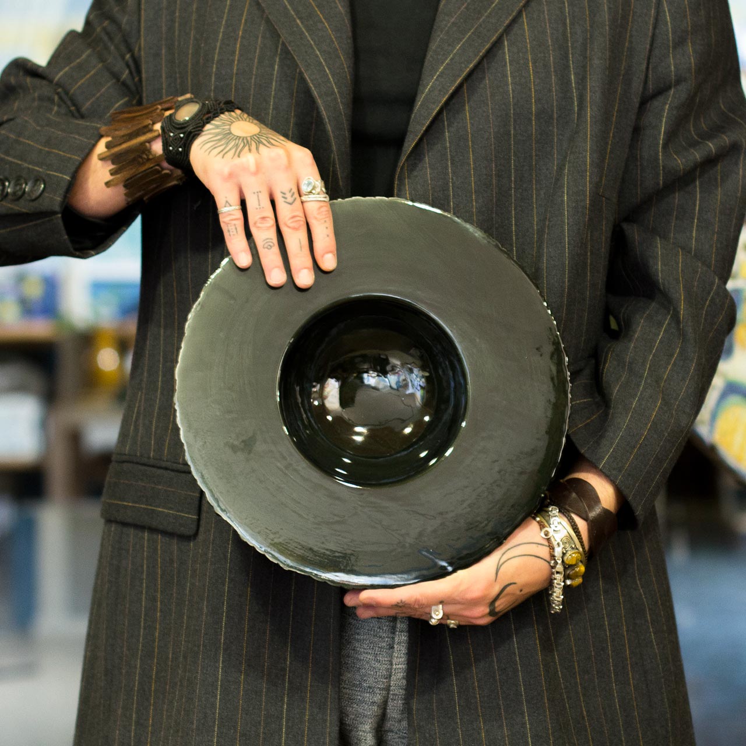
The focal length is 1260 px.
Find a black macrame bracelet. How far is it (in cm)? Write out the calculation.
Location: (189, 128)
Opposite edges: (164, 159), (212, 98)
Apparent size = sqrt((212 - 164)**2 + (159 - 98)**2) = 78 px
Physical size ~ 5.8 cm
Distance from the camera = focal length * physical size / apparent size = 1260 * 5.8 / 78 = 93.7 cm
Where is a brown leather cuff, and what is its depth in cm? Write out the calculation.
Location: (585, 509)
Opposite edges: (559, 479), (608, 538)
Apparent size = sqrt((608 - 559)**2 + (538 - 479)**2) = 77 px
Physical size ~ 5.8 cm
Distance from the camera = focal length * physical size / apparent size = 1260 * 5.8 / 77 = 94.9 cm
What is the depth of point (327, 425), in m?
0.880
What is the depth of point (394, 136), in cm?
101.9
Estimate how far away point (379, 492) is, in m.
0.840
